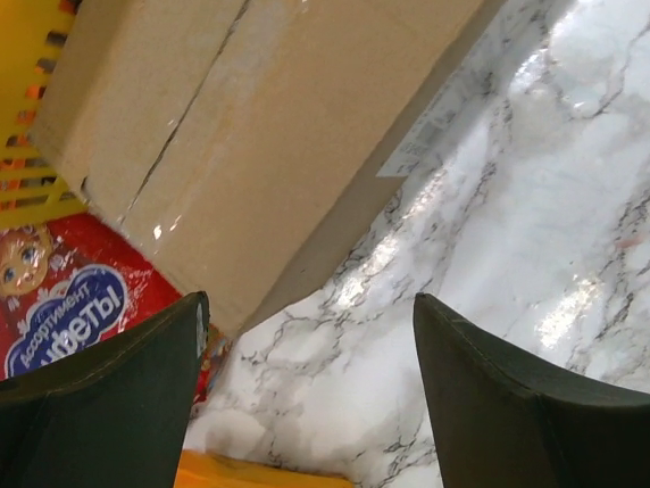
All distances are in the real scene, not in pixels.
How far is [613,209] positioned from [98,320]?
0.335 meters

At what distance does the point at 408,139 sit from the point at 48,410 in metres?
0.170

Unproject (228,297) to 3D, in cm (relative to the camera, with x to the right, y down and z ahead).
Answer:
(-4.3, 2.4, 20.0)

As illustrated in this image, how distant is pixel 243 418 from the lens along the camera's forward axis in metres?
0.335

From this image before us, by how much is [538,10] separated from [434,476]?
0.283 meters

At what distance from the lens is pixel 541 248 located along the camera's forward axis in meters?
0.248

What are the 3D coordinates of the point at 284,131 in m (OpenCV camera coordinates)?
(-0.016, -0.046, 0.182)

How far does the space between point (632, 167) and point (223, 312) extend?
21.9 cm

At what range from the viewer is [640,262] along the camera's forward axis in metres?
0.231

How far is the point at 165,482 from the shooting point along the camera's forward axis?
0.111m

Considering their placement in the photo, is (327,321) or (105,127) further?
(327,321)

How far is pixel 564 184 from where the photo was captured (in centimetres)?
24.0

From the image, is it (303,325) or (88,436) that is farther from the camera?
(303,325)

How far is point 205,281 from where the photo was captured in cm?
20.4

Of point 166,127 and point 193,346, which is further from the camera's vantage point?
point 166,127

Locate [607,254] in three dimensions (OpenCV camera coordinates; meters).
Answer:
(0.152, 0.005, 0.236)

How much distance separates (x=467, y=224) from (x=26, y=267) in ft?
1.033

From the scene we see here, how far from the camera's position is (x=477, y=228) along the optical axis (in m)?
0.258

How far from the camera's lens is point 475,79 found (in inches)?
9.07

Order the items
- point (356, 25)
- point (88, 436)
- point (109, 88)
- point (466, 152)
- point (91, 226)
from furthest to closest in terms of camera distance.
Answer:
point (91, 226)
point (466, 152)
point (109, 88)
point (356, 25)
point (88, 436)

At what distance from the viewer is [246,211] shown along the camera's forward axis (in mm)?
192

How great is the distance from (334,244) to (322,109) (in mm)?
76

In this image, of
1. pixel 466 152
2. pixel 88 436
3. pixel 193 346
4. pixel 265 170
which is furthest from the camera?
pixel 466 152
